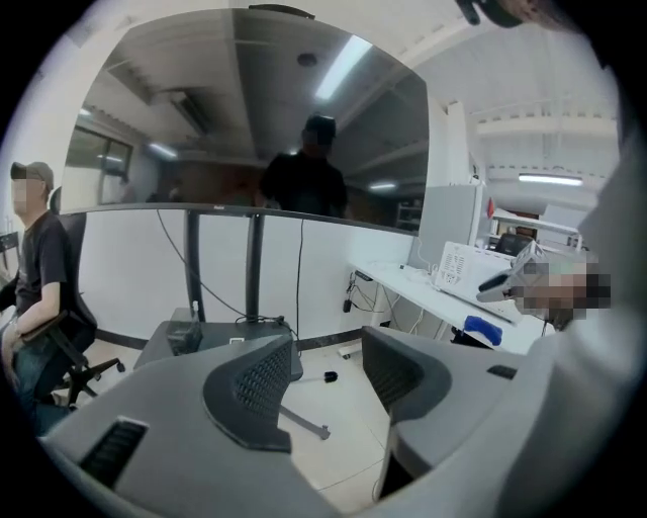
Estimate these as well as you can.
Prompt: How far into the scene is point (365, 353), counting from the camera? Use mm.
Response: Point (365, 353) sits about 103 millimetres away.

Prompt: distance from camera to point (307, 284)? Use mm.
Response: Around 972 millimetres.

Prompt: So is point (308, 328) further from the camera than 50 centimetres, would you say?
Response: Yep.

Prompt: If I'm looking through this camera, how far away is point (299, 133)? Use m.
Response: Close to 0.297 metres.

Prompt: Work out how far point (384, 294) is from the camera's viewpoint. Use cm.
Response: Roughly 101.4 centimetres.

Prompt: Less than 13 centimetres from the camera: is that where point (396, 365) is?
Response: Yep.

